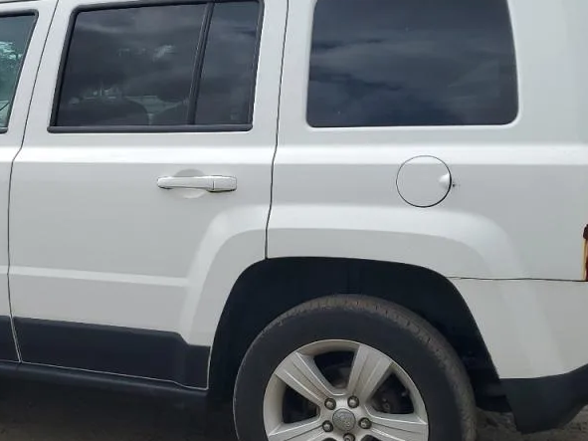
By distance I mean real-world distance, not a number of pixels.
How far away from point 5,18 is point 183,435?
1.94m

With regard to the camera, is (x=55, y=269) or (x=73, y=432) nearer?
(x=55, y=269)

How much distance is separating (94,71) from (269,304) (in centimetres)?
110

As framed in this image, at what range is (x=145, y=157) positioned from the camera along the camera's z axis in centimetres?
367

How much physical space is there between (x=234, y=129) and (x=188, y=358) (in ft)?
2.71

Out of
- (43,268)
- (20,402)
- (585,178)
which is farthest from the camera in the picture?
(20,402)

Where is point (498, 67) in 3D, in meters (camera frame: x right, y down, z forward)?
(0.64, -0.49, 3.42)

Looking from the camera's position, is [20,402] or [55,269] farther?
[20,402]

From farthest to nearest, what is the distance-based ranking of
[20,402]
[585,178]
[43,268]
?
[20,402] → [43,268] → [585,178]

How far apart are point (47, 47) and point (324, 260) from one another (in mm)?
1387

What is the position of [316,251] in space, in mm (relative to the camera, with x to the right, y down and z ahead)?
(72, 102, 3461)

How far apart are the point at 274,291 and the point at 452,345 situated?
0.64 metres

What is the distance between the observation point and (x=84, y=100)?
389cm

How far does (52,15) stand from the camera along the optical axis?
399cm

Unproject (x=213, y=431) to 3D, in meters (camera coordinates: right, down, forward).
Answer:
(-0.36, 0.95, 4.64)

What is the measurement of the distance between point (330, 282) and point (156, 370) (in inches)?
27.9

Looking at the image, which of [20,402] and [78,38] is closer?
[78,38]

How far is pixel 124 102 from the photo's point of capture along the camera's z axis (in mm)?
3835

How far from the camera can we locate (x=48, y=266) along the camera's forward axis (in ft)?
12.5

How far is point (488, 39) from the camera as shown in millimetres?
3449

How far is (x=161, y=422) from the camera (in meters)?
4.69

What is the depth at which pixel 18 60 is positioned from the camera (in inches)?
159

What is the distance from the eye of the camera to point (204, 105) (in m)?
3.71
